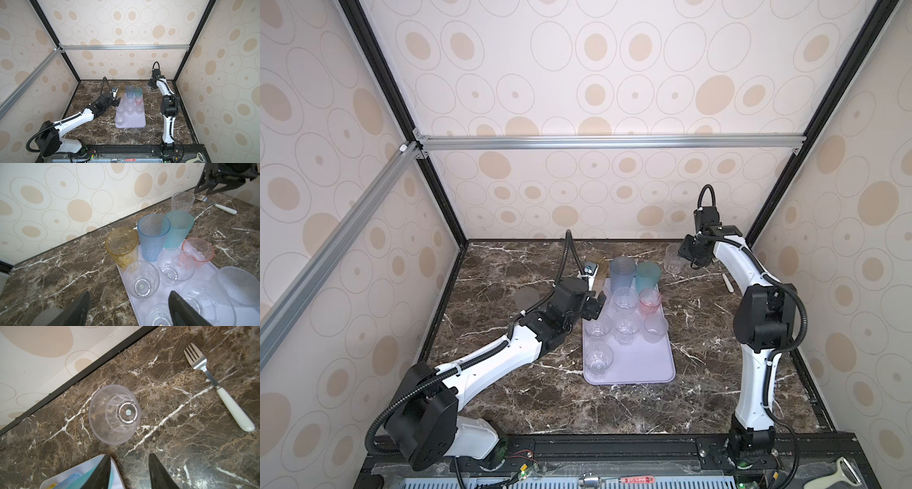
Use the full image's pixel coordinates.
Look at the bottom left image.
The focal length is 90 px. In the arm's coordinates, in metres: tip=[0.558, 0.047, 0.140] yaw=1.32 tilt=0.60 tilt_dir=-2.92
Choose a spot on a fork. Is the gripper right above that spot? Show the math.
Fork: at (219, 388)
Spot straight below the gripper: (144, 433)
Offset right in the image ≈ 0.141 m
Offset up in the image ≈ 0.088 m
Image right, in the arm's axes = (cos(yaw), sin(yaw)) = (cos(1.32), sin(1.32)) = (0.248, 0.969)
Image up, in the arm's axes = (-sin(yaw), cos(yaw)) = (-0.969, 0.248)
Move = offset right × image right + offset up × image up = 0.141 × (0.248, 0.969) + 0.088 × (-0.969, 0.248) = (-0.050, 0.158) m
New position = tip + move = (0.558, 0.047) + (-0.050, 0.158) = (0.508, 0.205) m
Distance to move = √((-0.050)² + 0.158²) = 0.166 m
Lined up (within 0.02 m)? 0.166 ≥ 0.02, so no
